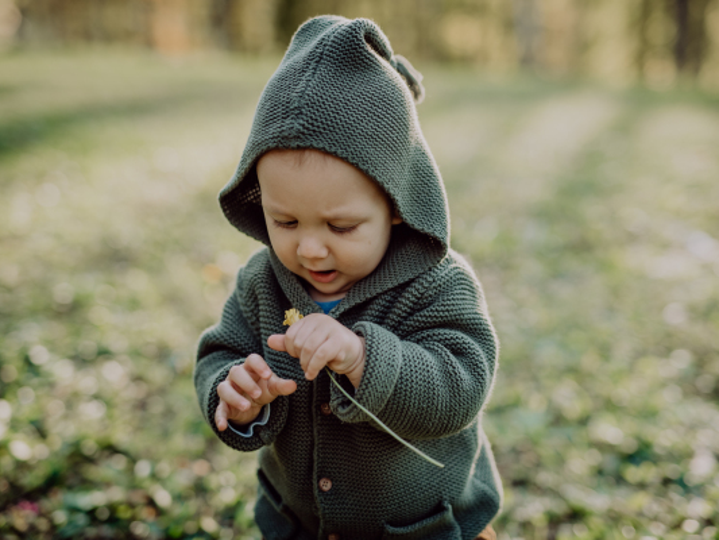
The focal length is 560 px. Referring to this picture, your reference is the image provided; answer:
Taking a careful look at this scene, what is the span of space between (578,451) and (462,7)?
102ft

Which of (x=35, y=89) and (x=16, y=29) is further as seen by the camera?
(x=16, y=29)

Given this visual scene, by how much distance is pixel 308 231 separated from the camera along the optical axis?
153 cm

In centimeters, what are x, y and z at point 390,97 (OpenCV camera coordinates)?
(9, -47, 153)

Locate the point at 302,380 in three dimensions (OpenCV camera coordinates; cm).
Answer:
(-17, 33, 169)

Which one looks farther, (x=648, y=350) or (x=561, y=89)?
(x=561, y=89)

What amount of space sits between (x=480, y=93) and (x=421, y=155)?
1276 centimetres

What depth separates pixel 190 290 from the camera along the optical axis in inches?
188

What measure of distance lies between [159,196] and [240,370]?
19.9 feet

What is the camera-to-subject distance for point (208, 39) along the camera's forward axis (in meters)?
26.4

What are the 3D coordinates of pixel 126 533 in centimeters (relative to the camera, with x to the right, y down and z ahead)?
(-109, 124, 265)

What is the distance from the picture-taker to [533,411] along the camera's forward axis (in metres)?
3.52

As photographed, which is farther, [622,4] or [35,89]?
[622,4]

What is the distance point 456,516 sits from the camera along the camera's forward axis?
187cm

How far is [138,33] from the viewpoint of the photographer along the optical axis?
25.2 meters

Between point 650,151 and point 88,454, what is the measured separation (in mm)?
9343

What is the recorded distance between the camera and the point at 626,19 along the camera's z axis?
25660 millimetres

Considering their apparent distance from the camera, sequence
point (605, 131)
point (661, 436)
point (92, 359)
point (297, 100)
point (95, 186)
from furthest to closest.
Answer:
point (605, 131) > point (95, 186) > point (92, 359) > point (661, 436) > point (297, 100)

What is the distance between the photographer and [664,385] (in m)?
3.68

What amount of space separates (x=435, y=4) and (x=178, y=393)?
31.1 meters

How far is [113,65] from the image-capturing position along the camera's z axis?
14.0 m

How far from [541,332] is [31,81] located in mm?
11655

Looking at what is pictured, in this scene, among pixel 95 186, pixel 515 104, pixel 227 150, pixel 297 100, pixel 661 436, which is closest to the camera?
pixel 297 100
